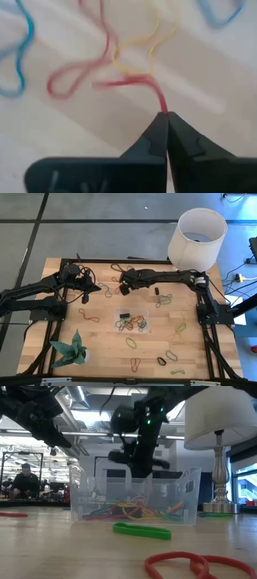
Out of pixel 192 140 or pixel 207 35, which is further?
pixel 207 35

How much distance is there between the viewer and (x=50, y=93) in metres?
0.190

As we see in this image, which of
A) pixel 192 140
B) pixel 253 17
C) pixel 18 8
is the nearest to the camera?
pixel 192 140

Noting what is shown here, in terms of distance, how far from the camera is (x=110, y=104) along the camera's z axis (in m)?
0.184

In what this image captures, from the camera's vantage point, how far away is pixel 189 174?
6.0cm

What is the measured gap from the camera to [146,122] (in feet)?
0.589

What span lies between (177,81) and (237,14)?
0.327 feet

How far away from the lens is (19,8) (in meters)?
0.201

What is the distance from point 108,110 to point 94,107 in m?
0.014

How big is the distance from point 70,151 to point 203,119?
5.37 inches

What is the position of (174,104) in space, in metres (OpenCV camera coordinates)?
(0.047, 0.008, 0.179)

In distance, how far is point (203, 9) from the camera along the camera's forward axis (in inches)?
7.31

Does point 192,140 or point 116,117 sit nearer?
point 192,140

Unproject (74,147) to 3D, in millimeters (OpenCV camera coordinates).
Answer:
(-52, 49, 183)

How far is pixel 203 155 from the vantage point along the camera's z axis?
5.9cm

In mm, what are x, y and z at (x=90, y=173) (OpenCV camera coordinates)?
(-7, 14, 35)

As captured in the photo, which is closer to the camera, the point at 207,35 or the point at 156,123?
the point at 156,123

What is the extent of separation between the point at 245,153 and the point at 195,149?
0.146 meters

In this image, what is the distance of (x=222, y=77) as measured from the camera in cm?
17.8

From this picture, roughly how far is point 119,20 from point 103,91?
7.7 centimetres

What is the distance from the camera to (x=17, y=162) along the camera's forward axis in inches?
7.32

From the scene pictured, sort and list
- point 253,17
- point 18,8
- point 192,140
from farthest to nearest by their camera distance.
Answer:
point 18,8 > point 253,17 > point 192,140

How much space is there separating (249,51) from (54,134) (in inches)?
8.53
